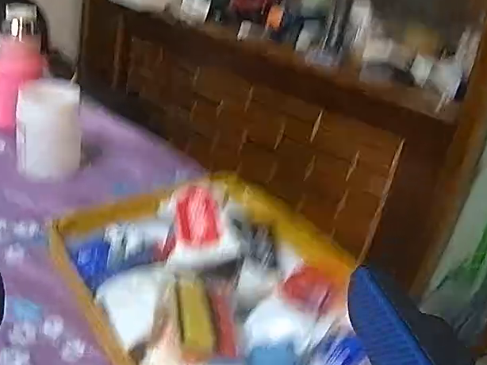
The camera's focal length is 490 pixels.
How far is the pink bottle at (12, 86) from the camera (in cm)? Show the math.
Actual size ≈ 19.5 cm
Edges: (1, 129), (34, 7)
Apparent size = sqrt((34 - 1)^2 + (129 - 7)^2) = 126 px
Distance from the camera = focal length * actual size / apparent size = 490 * 19.5 / 126 = 75.8 cm
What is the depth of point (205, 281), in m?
0.394
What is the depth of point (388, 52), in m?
0.983
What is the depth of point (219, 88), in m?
1.313
